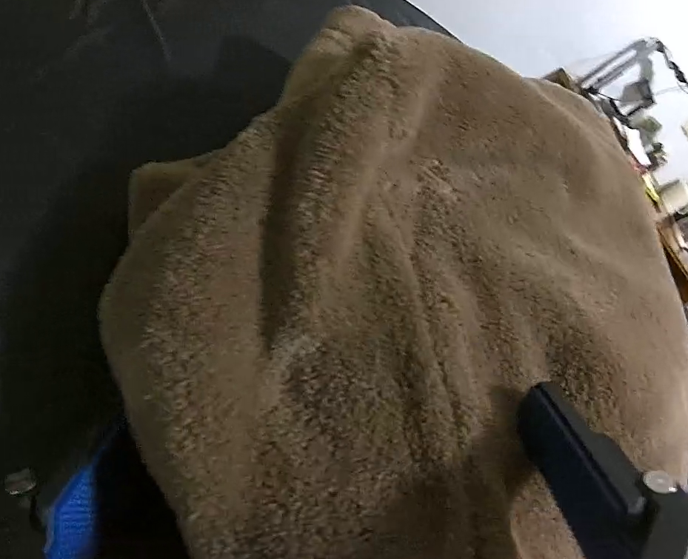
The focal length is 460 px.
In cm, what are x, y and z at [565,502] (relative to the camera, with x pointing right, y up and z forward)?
(4.7, -4.9, 8.1)

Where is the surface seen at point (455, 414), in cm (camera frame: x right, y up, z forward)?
(2.4, -2.9, 9.2)

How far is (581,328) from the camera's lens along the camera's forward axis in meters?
0.112

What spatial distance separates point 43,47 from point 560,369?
0.650 feet

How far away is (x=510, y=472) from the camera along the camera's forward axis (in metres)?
0.093

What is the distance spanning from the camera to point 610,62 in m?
1.570

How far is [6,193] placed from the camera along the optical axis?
4.00 inches

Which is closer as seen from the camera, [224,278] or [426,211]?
[224,278]

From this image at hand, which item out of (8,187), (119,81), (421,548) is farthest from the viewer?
(119,81)

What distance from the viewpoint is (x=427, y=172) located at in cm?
12.1

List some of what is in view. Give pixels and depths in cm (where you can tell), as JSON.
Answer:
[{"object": "cluttered table", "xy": [667, 188]}, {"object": "brown fleece garment", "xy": [409, 269], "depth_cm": 10.5}]

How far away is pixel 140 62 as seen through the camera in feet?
0.492

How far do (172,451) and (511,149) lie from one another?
0.129 meters

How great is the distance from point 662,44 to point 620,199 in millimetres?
2046

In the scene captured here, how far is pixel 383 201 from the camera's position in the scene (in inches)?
4.36

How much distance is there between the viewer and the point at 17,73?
0.370 feet

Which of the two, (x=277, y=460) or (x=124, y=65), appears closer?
(x=277, y=460)

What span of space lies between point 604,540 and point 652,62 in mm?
2221
